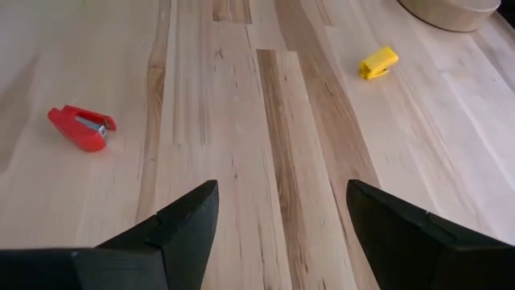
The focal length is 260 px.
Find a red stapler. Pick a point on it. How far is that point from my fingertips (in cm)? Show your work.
Where the fingertips would meet: at (288, 190), depth ≈ 10.9 cm
Red stapler: at (80, 127), depth ≈ 17.8 cm
Ahead = object depth - fingertip depth = 17.8 - 10.9 = 6.9 cm
Right of the fingertips ≈ -13.6 cm
Down from the fingertips ≈ -3.1 cm
Total distance = √(ahead² + right² + down²) = √(6.9² + (-13.6)² + (-3.1)²) = 15.6 cm
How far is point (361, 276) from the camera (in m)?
0.177
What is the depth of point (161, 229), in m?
0.065
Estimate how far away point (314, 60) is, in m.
0.280
